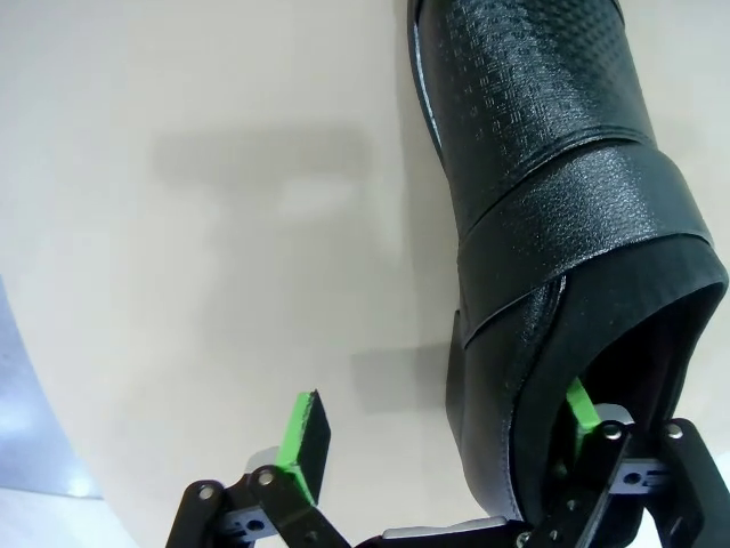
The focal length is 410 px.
the depth at the spot at pixel (221,359) (mm)?
168
Under 100 millimeters from the camera, the spot at pixel (134,360)?
No.
Which is further into the scene, the spot at pixel (414,332) or the spot at pixel (653,282)?
spot at pixel (414,332)
